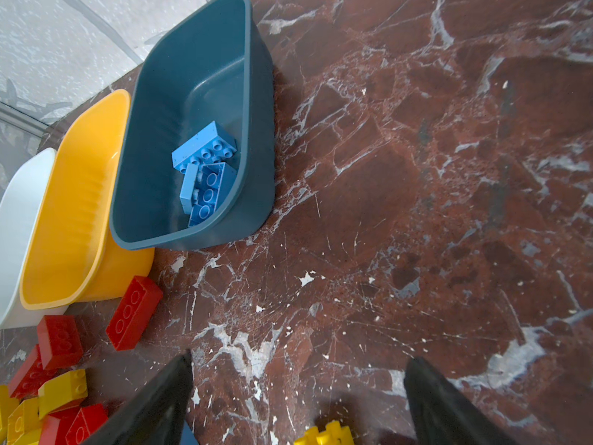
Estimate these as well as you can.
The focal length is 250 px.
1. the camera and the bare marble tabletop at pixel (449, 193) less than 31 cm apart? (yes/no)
Yes
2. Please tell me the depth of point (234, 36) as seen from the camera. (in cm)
29 cm
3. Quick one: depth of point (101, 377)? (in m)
0.28 m
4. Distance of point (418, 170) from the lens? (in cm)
19 cm
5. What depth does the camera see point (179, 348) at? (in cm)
24 cm
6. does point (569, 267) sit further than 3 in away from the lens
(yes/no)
Yes
